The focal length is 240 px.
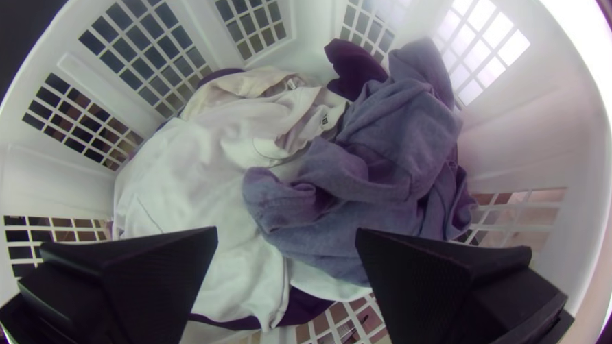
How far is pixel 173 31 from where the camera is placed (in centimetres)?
21.0

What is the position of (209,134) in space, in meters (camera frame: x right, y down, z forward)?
(-0.098, -0.039, 0.226)

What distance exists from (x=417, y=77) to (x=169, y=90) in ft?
0.988

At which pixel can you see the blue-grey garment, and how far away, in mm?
(392, 155), 159 mm

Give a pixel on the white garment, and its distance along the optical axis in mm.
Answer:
[199,169], 214 mm

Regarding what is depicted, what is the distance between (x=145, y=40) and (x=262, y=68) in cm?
16.2

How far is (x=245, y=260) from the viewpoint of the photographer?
0.204 m

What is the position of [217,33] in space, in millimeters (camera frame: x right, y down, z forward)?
(-111, -181, 252)

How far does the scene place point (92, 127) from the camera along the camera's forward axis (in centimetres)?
21.1

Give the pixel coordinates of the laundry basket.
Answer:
(534, 122)

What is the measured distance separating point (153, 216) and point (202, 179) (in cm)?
6.6

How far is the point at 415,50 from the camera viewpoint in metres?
0.191

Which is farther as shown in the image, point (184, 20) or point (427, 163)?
point (184, 20)

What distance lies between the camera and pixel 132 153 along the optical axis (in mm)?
285

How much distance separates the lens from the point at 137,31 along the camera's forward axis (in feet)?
0.579

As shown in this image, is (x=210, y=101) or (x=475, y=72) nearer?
(x=475, y=72)

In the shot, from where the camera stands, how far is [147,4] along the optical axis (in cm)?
15.9

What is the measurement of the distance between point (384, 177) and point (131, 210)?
0.813ft

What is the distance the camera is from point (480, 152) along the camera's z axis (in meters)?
0.201

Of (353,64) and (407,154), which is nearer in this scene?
(407,154)
